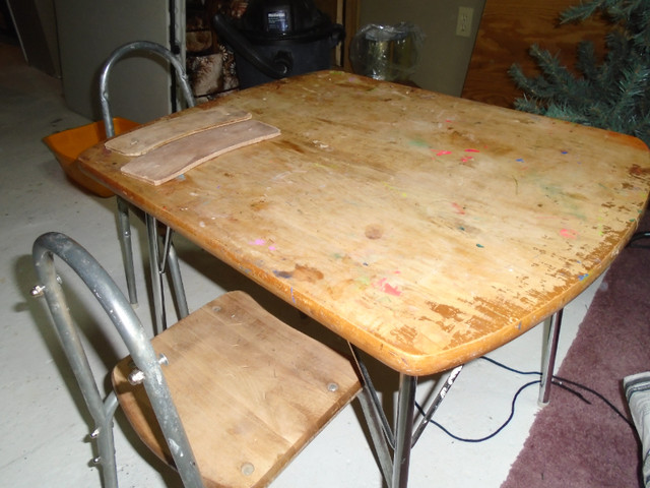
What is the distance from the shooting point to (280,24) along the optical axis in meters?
2.01

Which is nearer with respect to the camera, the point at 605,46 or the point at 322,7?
the point at 605,46

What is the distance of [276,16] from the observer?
199 centimetres

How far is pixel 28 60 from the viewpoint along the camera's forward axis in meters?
3.70

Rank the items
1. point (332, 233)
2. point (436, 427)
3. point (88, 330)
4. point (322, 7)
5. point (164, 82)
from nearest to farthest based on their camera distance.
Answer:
point (332, 233) → point (436, 427) → point (88, 330) → point (164, 82) → point (322, 7)

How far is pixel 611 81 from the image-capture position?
170cm

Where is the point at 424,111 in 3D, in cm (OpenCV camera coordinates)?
(22, -30, 110)

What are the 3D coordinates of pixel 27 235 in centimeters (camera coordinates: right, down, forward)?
(-114, -3, 189)

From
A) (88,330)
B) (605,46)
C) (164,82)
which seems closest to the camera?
(88,330)

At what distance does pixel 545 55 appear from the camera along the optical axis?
177 cm

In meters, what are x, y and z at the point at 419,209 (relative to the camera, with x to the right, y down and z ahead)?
(0.15, -0.05, 0.76)

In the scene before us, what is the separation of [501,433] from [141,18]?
7.13 feet

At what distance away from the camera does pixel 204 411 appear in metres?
0.76

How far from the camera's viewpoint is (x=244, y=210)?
765mm

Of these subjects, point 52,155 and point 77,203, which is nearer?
point 77,203

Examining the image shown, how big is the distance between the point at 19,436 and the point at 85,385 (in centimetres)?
69

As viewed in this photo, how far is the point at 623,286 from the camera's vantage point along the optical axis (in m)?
1.69

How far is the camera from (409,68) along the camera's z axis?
8.47ft

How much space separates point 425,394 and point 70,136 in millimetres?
1852

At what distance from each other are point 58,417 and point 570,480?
4.03ft

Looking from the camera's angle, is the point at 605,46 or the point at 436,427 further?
the point at 605,46

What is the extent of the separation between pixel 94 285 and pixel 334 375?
1.52 feet

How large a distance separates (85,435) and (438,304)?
1.02 metres
